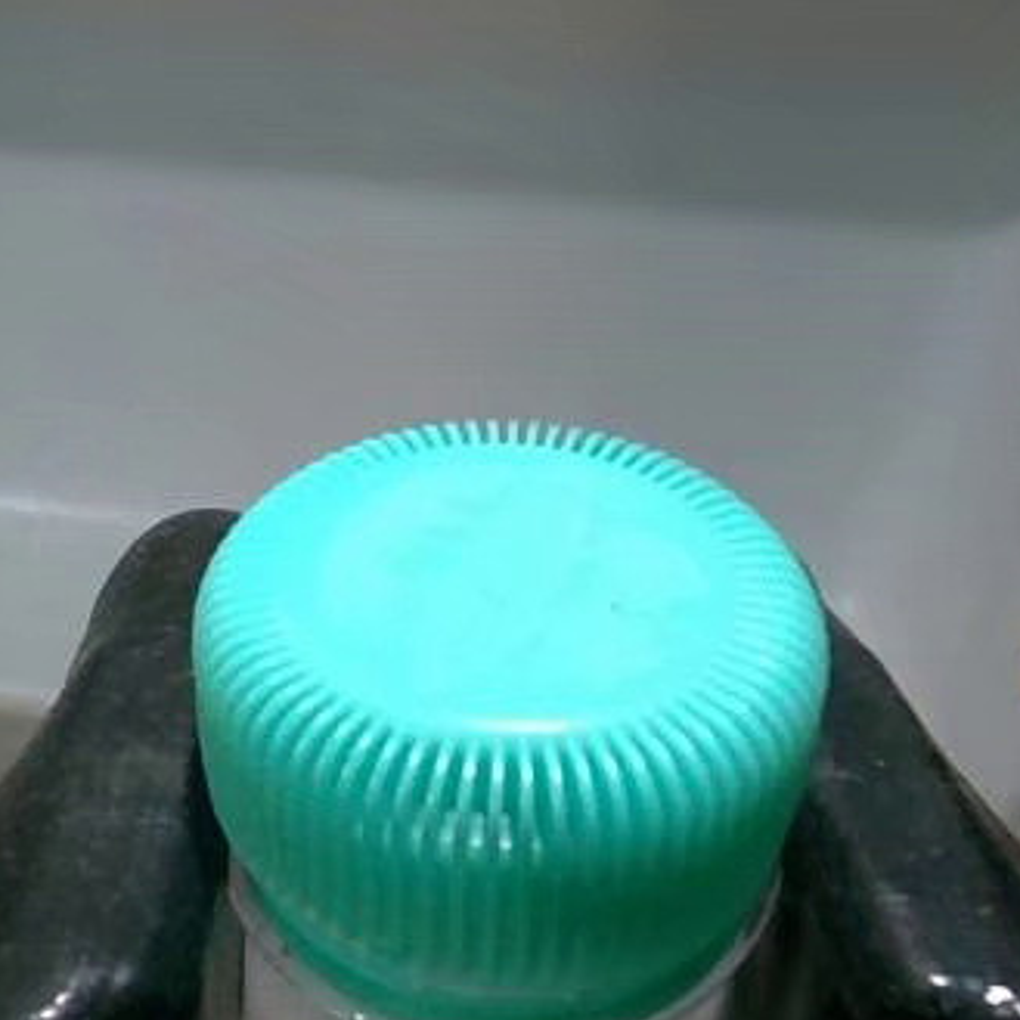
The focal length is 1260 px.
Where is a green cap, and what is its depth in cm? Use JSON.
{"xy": [510, 661], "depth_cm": 6.1}
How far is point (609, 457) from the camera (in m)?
0.074
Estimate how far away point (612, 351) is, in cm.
28.2
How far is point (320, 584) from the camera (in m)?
0.065
